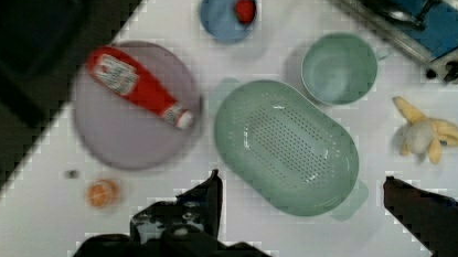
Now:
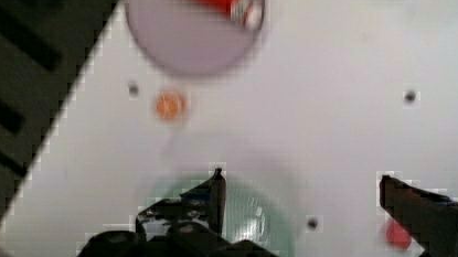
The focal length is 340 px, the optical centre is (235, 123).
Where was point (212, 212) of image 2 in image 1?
on the gripper
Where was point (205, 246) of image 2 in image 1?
on the gripper
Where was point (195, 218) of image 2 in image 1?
on the gripper
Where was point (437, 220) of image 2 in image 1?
on the gripper
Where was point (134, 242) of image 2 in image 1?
on the gripper
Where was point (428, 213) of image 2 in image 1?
on the gripper
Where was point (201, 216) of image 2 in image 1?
on the gripper
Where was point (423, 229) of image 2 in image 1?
on the gripper
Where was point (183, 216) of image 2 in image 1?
on the gripper
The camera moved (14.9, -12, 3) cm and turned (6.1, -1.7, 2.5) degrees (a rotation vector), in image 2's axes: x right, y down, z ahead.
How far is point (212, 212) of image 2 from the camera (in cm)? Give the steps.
In image 1: it moves with the camera, so can't triangulate
Estimated depth ≈ 11.7 cm
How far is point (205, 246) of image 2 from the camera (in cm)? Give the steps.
In image 1: it moves with the camera, so can't triangulate
Estimated depth ≈ 9.4 cm
